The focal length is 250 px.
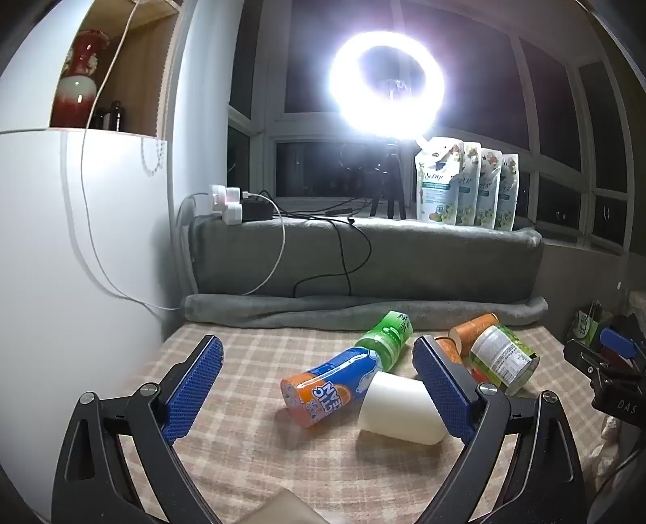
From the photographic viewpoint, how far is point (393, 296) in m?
0.482

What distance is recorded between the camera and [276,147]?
3.732 ft

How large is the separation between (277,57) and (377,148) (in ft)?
2.363

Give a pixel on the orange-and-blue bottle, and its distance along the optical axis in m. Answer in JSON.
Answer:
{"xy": [328, 387], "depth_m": 0.252}

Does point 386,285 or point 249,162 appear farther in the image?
point 249,162

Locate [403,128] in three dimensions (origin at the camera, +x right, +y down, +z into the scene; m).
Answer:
(0.189, -0.314, 0.472)

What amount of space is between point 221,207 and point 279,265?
0.530 ft

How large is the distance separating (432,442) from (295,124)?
125.5 centimetres

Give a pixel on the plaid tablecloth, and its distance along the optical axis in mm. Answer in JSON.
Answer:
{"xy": [250, 456], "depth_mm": 203}

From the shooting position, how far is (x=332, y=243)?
0.461 meters

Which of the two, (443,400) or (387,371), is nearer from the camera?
(443,400)

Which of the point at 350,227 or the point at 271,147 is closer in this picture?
the point at 350,227

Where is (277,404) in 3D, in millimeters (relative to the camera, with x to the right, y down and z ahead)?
(-53, 175, 282)

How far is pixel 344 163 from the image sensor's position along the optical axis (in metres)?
1.147

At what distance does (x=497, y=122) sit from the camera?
0.960 m

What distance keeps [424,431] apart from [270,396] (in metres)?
0.200

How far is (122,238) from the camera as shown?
33.1cm

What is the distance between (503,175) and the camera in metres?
0.514

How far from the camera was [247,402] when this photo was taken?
0.283 m
